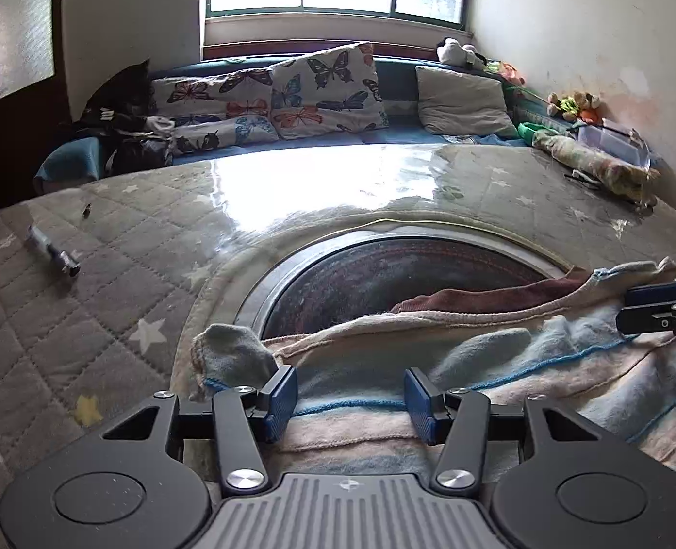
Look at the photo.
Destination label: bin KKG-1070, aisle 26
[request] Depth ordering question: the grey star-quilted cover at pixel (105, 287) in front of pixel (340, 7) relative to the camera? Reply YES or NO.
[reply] YES
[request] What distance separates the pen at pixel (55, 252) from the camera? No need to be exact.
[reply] approximately 242 mm
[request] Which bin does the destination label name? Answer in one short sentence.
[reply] The label names bin KKG-1070.
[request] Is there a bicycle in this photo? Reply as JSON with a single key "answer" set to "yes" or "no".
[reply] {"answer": "no"}
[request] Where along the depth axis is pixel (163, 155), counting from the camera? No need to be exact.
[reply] approximately 1231 mm
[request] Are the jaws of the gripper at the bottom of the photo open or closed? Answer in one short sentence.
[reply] The gripper's jaws are open.
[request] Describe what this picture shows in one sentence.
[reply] A gripper faces a striped cloth on a table with a quilted, star-patterned cover, with a blue sofa holding butterfly-print cushions beneath a window in the background.
